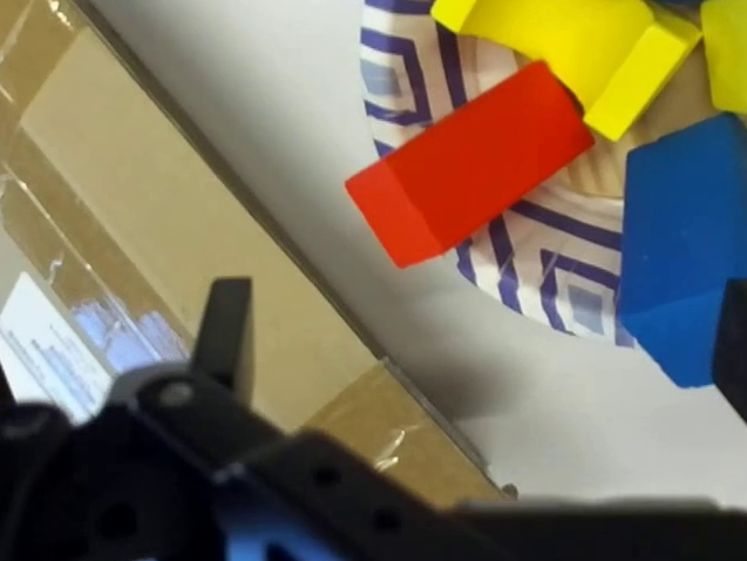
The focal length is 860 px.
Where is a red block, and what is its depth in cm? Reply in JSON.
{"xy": [493, 149], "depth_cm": 22.5}
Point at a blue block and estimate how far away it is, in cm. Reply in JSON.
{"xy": [706, 237], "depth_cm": 19.3}
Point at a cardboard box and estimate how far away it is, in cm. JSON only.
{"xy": [75, 200], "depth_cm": 28.9}
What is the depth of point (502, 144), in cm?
22.6
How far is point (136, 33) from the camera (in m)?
0.339
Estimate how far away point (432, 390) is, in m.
0.315
